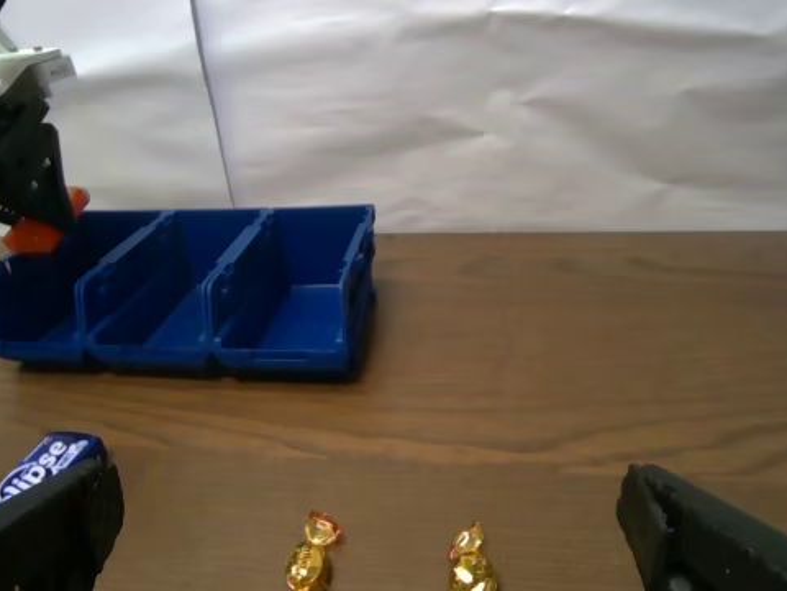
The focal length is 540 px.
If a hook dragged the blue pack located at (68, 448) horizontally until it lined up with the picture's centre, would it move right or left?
Right.

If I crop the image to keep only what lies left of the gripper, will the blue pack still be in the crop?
Yes.

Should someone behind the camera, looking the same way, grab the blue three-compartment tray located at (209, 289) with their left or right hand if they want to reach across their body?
Right.

